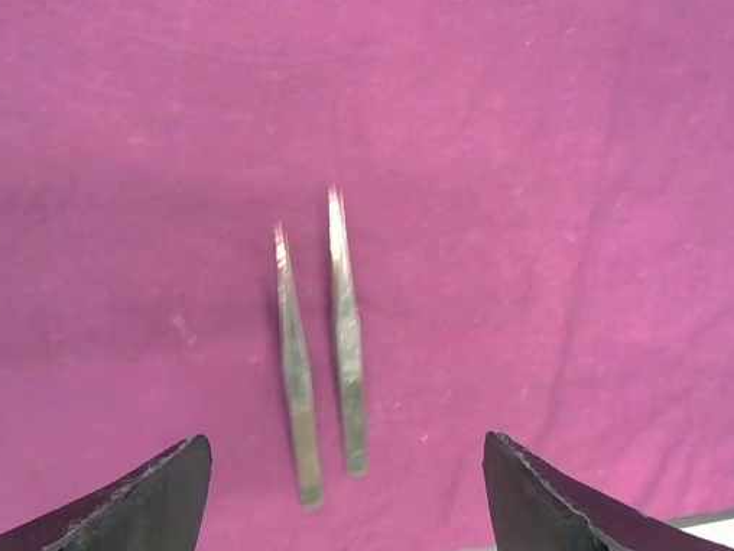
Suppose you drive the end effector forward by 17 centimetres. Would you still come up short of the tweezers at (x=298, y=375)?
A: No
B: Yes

A

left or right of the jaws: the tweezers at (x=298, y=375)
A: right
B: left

B

